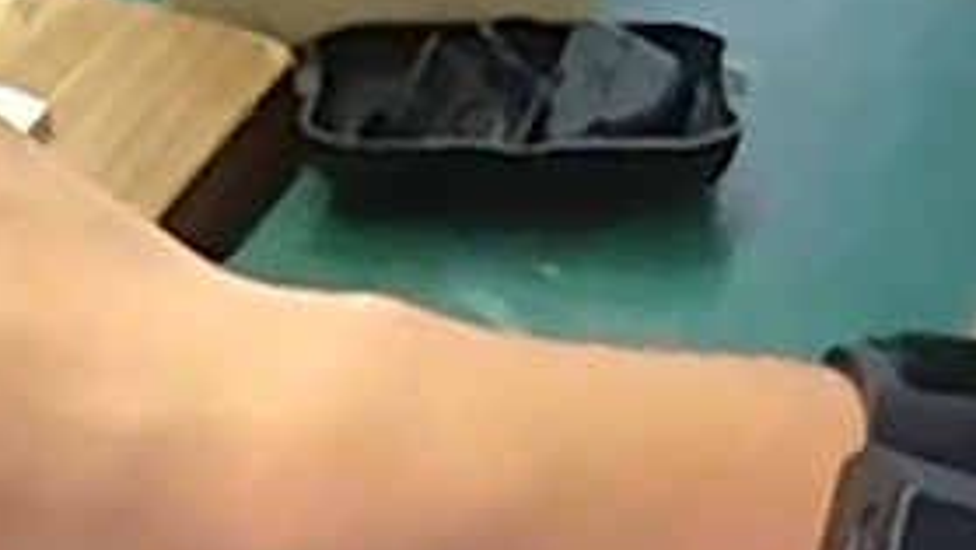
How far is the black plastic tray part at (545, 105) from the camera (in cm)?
57.2
